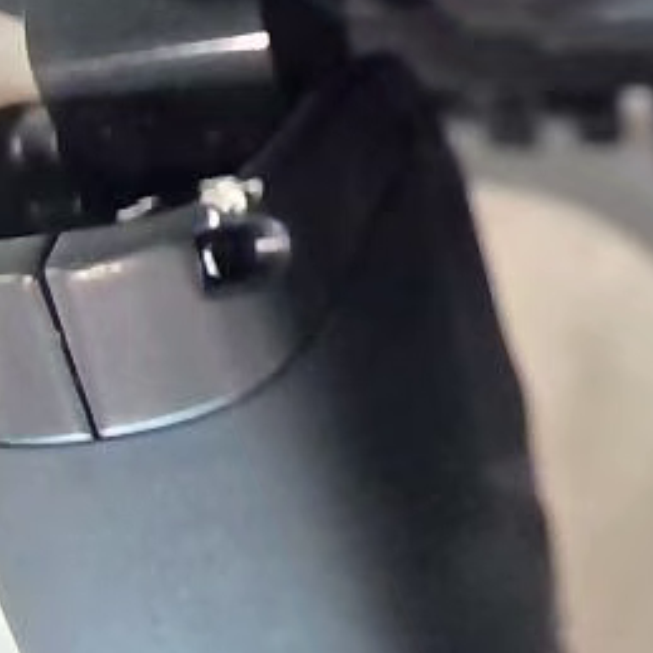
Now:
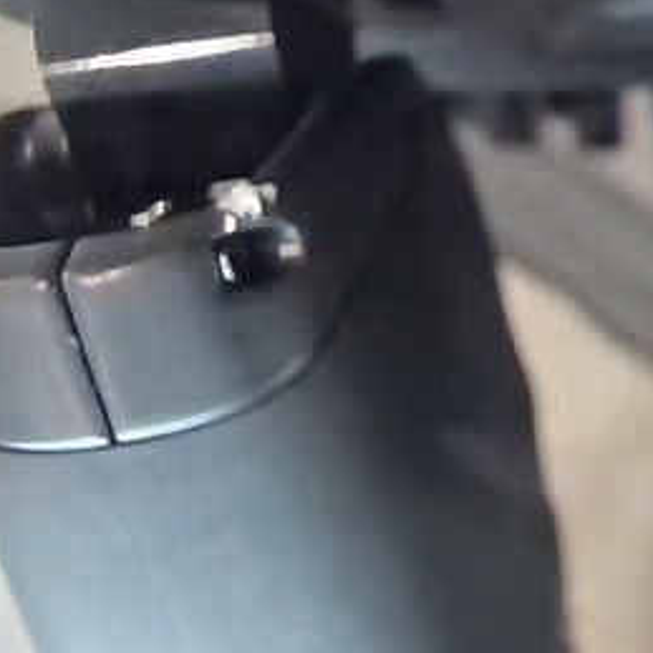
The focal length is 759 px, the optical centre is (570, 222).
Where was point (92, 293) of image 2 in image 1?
moved
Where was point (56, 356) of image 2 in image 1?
moved
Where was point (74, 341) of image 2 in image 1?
moved
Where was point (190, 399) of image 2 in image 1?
moved
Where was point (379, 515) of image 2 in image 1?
moved
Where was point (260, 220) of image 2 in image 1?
moved
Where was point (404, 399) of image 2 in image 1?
on the gripper
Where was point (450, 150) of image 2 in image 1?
on the gripper
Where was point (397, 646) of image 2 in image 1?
moved
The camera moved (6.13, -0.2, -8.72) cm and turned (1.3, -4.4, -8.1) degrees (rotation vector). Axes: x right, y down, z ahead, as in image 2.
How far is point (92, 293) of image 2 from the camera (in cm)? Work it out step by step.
Same point in image 1: it moved, so can't triangulate
Depth by eye ≈ 5.1 cm
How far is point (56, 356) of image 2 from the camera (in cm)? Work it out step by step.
Same point in image 1: it moved, so can't triangulate
Depth by eye ≈ 5.3 cm
